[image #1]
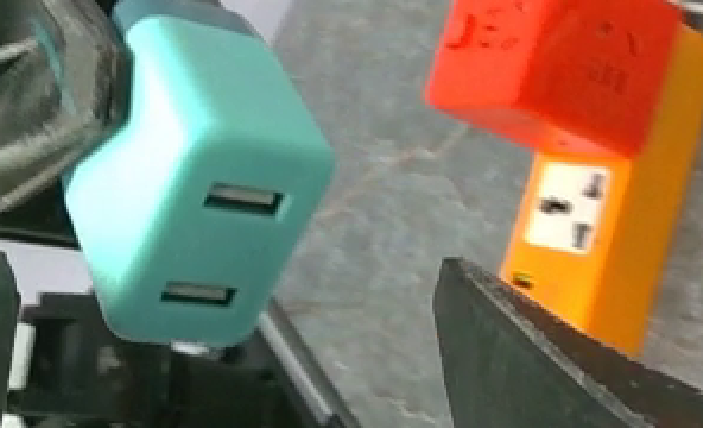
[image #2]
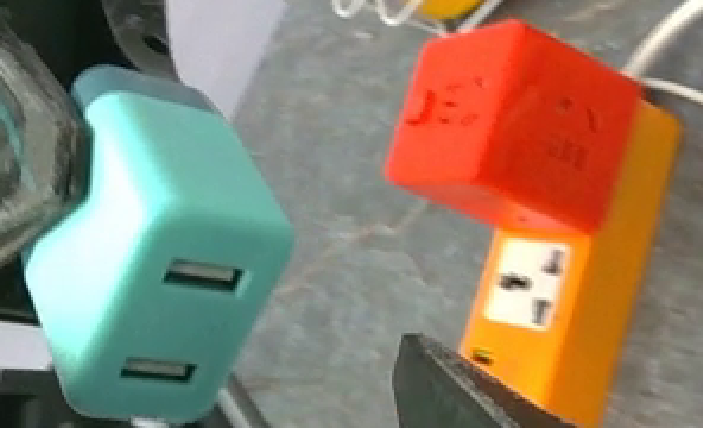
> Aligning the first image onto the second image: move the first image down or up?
down
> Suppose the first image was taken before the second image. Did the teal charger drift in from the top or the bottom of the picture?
the top
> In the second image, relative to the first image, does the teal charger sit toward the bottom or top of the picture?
bottom
